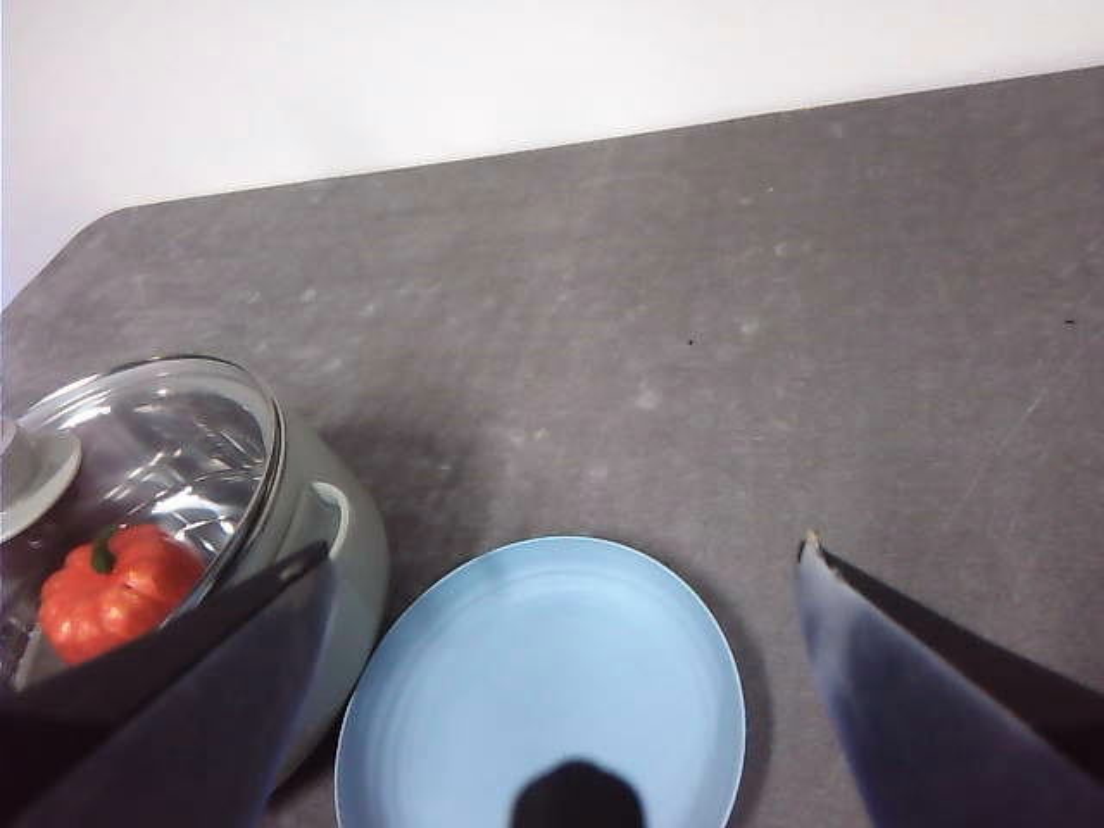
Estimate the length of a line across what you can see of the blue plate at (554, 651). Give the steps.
True size ≈ 19.5 cm
Edges: (359, 682), (739, 682)
Size in the image = 739 − 359 = 380 px
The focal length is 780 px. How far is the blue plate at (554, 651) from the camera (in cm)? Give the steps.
Depth = focal length × true size ÷ size in the image = 780 × 19.5 ÷ 380 = 40.0 cm
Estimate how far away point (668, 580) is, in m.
0.399
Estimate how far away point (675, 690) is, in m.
0.381
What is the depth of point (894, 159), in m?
0.605
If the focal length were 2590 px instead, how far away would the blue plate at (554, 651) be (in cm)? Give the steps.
Depth = focal length × true size ÷ size in the image = 2590 × 19.5 ÷ 380 = 132.9 cm
